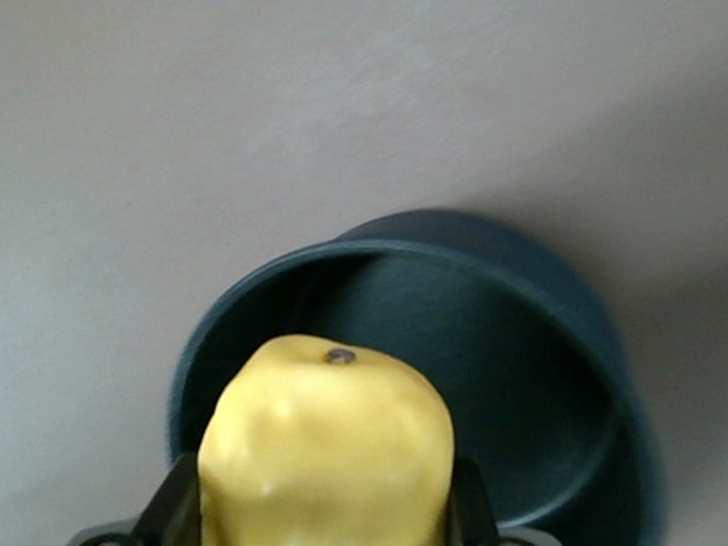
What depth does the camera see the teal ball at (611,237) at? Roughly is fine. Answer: No teal ball in view, so I can't say.
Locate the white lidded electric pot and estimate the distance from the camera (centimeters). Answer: I can't spot any white lidded electric pot.
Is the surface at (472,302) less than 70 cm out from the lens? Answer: Yes
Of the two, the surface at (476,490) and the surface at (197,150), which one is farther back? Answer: That would be the surface at (197,150).
